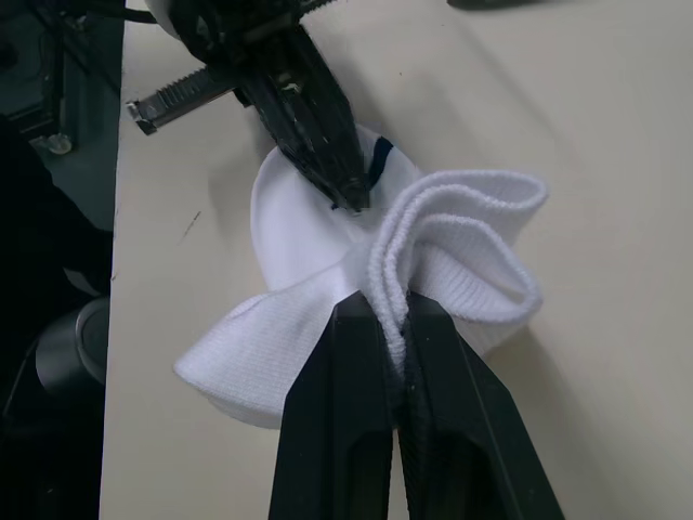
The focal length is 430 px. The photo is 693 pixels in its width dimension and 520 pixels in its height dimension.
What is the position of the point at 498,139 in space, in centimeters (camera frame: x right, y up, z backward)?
(7.1, 5.6, -19.8)

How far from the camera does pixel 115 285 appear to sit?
0.201 meters

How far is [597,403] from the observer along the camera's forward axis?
143 mm

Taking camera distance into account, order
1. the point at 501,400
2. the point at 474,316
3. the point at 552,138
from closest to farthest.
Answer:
the point at 501,400
the point at 474,316
the point at 552,138

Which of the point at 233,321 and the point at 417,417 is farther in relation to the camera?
the point at 233,321

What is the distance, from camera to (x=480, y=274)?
0.101 meters

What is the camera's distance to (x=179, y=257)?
202mm

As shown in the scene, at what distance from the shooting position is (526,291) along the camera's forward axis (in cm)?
9.9

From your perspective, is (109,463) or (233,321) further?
(109,463)

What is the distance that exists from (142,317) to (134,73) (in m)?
0.165

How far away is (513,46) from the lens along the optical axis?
0.222 metres

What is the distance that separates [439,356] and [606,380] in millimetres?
111

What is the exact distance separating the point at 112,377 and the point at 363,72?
0.194m

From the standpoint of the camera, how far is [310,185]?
0.597ft

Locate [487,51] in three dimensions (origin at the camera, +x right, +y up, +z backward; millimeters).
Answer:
(75, 109, -223)

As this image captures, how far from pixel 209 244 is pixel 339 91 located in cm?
9.5

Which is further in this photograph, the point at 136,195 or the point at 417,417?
the point at 136,195

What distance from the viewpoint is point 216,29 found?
0.482ft

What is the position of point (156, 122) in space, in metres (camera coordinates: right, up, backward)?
(-0.080, 0.057, -0.178)

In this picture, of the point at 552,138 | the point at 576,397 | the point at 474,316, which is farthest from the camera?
the point at 552,138

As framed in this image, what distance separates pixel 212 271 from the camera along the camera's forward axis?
19.6cm

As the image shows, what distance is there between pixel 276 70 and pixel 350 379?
0.415ft

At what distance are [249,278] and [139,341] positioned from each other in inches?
2.18
